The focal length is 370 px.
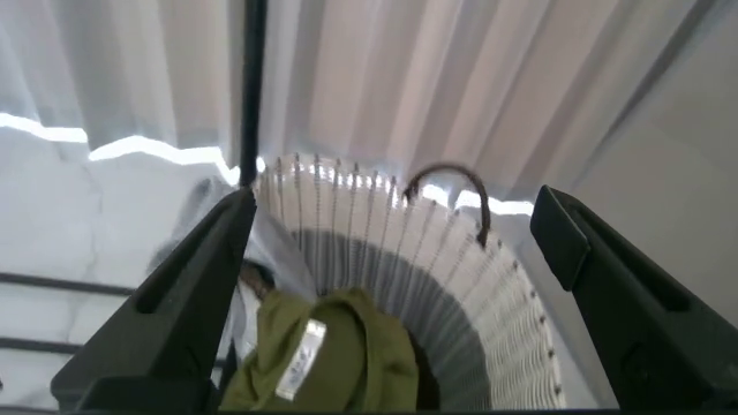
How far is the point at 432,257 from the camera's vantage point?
612 mm

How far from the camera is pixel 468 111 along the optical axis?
116.7 cm

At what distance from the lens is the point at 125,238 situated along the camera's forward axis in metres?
0.931

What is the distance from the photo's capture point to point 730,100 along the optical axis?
0.764 metres

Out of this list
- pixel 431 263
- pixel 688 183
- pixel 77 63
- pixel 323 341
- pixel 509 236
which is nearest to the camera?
pixel 323 341

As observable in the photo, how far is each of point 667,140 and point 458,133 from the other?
543mm

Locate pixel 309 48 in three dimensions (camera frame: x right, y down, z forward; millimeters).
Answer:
(-151, -440, 1022)

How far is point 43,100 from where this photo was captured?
3.658ft

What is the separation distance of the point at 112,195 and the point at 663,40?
5.305 ft

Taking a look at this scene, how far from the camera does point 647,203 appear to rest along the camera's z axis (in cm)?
88.1

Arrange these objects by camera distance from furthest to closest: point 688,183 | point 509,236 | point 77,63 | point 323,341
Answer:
point 509,236 > point 77,63 > point 688,183 > point 323,341

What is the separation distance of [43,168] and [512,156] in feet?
4.716

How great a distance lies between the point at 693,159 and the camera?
2.646 feet

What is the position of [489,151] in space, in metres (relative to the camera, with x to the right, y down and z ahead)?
(0.424, -0.195, 1.262)

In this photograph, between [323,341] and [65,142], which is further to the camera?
[65,142]

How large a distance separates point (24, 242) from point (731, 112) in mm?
1578

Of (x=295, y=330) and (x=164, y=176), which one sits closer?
(x=295, y=330)

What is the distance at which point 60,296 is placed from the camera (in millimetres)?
778

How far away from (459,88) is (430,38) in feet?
0.574

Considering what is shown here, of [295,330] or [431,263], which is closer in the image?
[295,330]

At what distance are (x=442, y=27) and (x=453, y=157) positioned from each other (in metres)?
0.413

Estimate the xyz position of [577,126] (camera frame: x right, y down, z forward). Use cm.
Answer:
(70.0, -27.2, 121.5)

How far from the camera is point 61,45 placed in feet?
3.332
